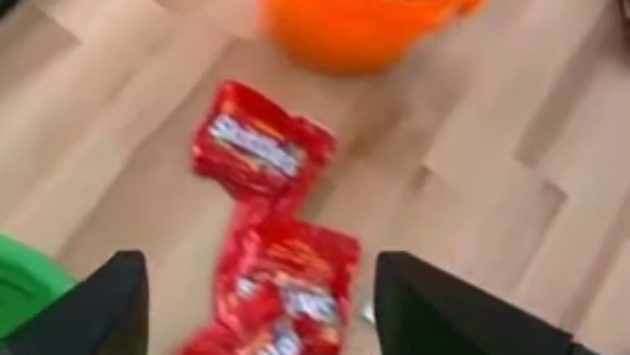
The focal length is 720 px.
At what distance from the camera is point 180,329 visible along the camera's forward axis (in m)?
0.405

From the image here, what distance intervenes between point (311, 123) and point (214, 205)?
0.082m

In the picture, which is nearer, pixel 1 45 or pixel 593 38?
pixel 1 45

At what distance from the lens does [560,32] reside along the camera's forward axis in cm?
53.5

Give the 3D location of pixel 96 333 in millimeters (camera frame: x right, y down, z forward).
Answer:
(-23, 17, 75)

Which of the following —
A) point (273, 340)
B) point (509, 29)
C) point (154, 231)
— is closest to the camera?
point (273, 340)

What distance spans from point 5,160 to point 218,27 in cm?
16.4

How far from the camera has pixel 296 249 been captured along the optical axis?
42.7 centimetres

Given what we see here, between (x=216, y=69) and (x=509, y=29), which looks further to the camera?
(x=509, y=29)

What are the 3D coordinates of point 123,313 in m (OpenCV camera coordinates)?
(-0.023, 0.016, 0.082)

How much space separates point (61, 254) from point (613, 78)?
0.389 metres

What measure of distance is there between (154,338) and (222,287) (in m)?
0.048

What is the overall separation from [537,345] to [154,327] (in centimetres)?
34.9

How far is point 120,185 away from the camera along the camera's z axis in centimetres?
42.5

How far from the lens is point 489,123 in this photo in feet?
1.629

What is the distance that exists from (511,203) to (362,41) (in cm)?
14.7

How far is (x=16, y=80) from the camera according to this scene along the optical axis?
16.96 inches

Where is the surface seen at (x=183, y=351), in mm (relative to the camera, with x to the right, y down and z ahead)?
(-71, 93, 382)

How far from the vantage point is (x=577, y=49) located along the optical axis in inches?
20.97

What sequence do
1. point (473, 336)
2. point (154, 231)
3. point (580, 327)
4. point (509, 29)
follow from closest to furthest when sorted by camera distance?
1. point (473, 336)
2. point (154, 231)
3. point (580, 327)
4. point (509, 29)

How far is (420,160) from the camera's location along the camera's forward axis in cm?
47.6

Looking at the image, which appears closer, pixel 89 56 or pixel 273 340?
pixel 273 340

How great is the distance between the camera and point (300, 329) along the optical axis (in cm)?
41.1
